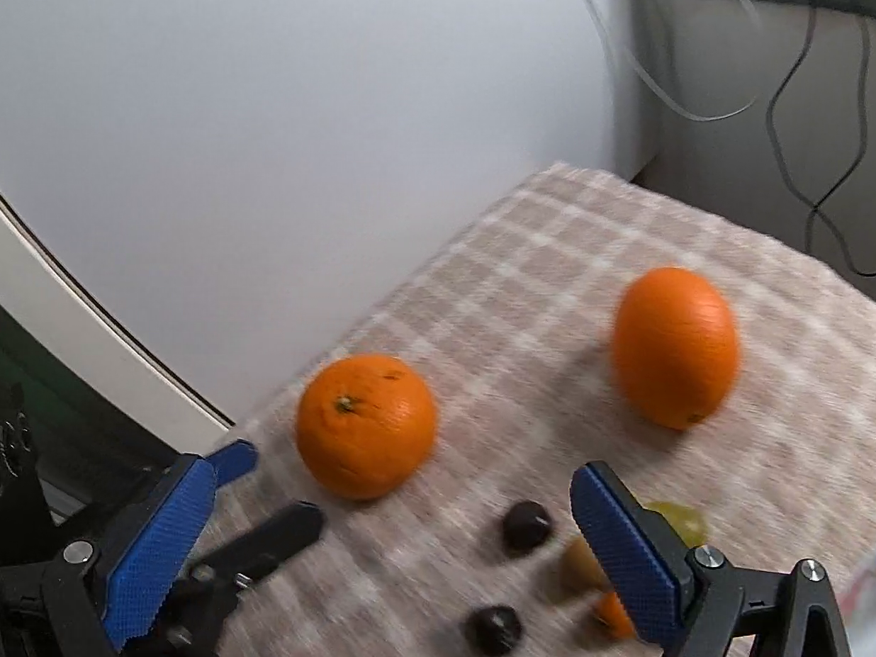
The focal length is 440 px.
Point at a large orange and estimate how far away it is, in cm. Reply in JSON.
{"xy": [369, 413], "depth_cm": 19.2}
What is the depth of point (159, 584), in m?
0.073
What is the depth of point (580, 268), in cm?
25.9
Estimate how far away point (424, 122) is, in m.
0.288
